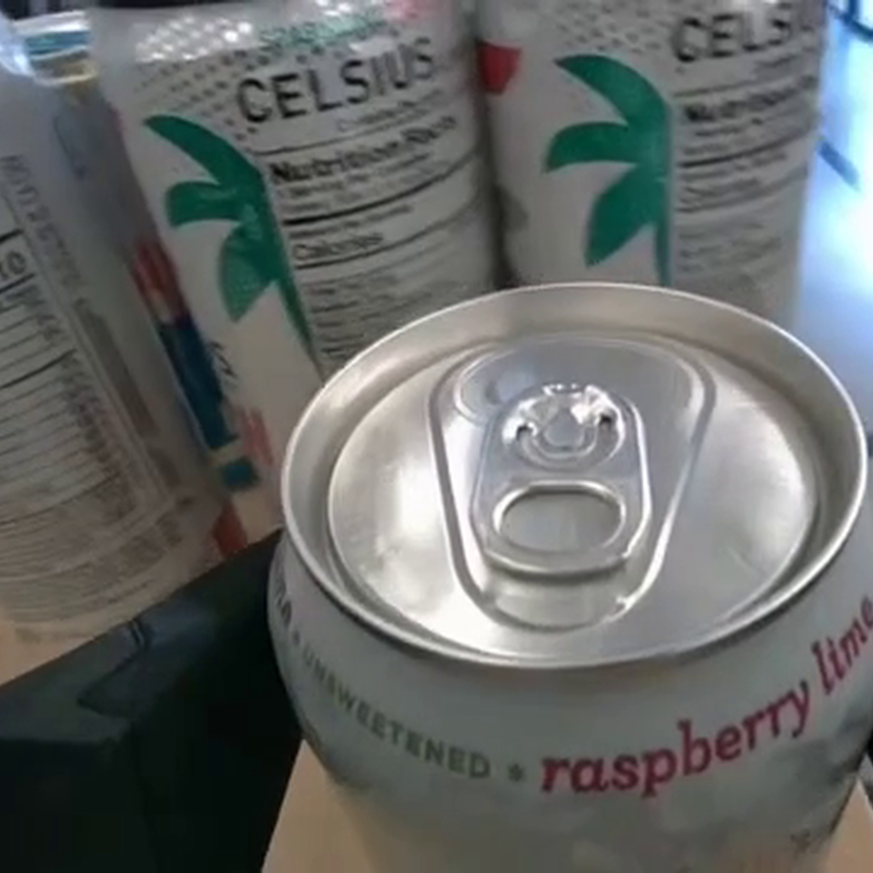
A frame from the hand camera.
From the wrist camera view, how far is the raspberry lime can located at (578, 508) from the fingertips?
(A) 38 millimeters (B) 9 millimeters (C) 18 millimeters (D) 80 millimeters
A
